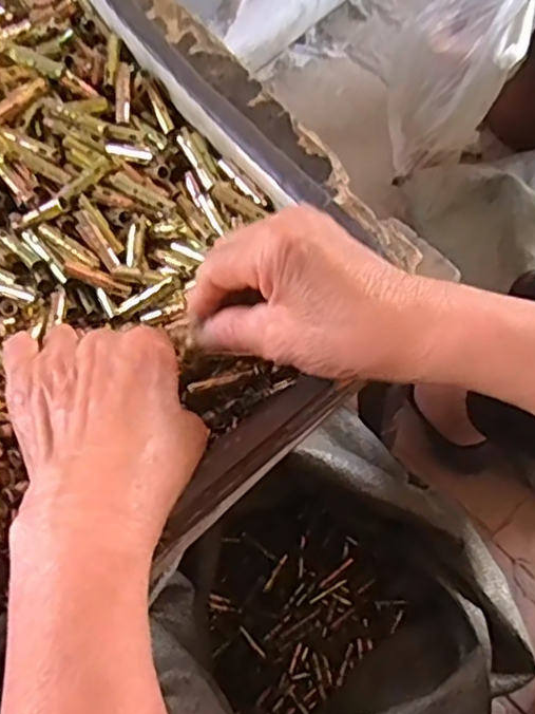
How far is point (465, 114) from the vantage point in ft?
2.665

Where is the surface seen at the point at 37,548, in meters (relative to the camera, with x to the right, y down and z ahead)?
(-0.090, 0.076, 0.266)

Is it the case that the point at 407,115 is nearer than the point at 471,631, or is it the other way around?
the point at 471,631

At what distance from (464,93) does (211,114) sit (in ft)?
1.482

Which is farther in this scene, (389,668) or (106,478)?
(389,668)

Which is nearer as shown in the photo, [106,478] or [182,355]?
[106,478]

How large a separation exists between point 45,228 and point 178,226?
0.252 feet

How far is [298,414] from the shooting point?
363 millimetres

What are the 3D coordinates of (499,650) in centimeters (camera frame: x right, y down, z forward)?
(18.2, 23.0, 51.0)

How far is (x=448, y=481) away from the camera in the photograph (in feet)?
2.524

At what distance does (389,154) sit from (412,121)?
0.308ft

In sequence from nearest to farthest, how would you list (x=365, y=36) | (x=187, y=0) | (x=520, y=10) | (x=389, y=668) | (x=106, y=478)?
(x=106, y=478)
(x=389, y=668)
(x=520, y=10)
(x=187, y=0)
(x=365, y=36)

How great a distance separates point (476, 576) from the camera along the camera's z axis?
1.664ft

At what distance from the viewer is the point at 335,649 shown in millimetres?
587

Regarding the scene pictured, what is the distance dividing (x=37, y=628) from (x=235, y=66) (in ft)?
1.312

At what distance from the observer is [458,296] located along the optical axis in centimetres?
32.0

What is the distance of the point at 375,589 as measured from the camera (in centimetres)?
61.3

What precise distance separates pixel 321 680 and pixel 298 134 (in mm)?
444

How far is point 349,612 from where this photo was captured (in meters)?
0.605

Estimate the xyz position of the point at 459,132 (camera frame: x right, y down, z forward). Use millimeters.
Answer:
(230, -263, 845)

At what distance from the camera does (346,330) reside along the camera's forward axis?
0.313 metres

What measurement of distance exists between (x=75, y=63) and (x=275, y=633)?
47.2 cm

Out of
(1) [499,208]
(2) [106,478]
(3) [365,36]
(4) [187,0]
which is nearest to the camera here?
(2) [106,478]
